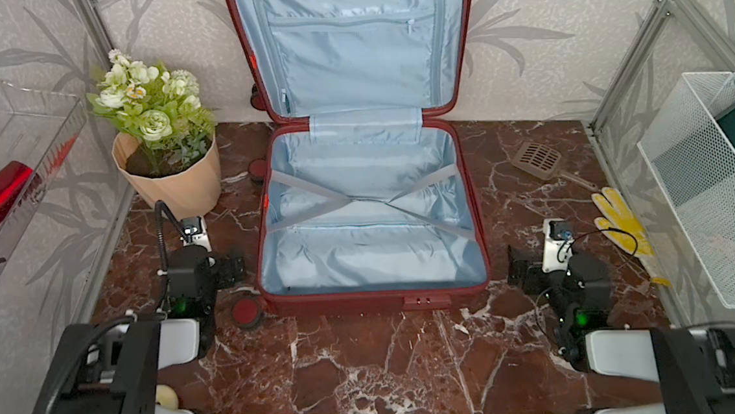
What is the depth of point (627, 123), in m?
1.168
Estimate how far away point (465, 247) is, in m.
0.946
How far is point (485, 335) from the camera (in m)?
0.889
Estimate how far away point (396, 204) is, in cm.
95.3
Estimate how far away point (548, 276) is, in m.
0.819
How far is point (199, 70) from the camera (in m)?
1.142
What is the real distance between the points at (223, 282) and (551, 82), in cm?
90.0
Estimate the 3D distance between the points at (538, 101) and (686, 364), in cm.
85.7
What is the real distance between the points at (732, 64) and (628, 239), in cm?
38.9
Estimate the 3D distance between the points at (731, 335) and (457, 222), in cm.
53.2
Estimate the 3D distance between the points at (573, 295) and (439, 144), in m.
0.472
